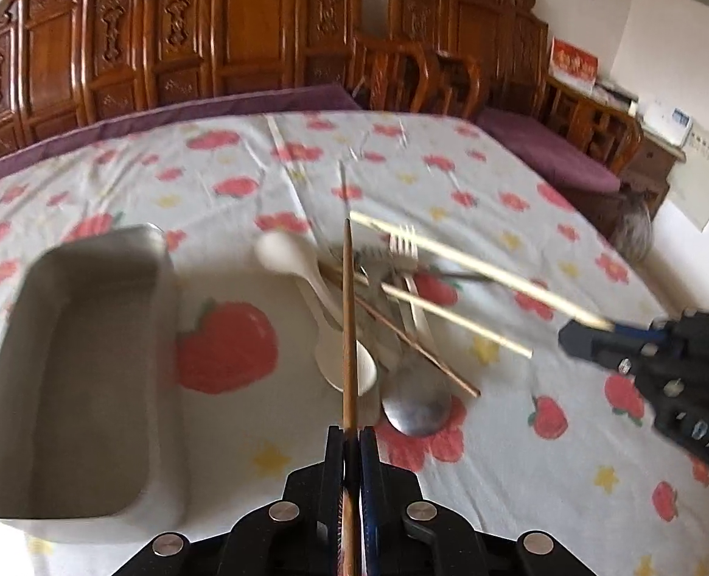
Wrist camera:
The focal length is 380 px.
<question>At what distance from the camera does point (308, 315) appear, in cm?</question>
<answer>Estimated at 27.2 centimetres.</answer>
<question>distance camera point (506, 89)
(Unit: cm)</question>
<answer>I'd say 127.9 centimetres.</answer>
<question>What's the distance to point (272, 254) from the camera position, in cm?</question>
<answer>Estimated at 27.0 centimetres.</answer>
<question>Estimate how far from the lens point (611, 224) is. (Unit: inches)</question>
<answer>It's about 43.4 inches away.</answer>
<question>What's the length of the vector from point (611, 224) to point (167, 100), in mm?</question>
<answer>Straight line: 1560 millimetres.</answer>
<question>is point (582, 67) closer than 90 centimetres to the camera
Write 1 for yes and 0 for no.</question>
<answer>0</answer>
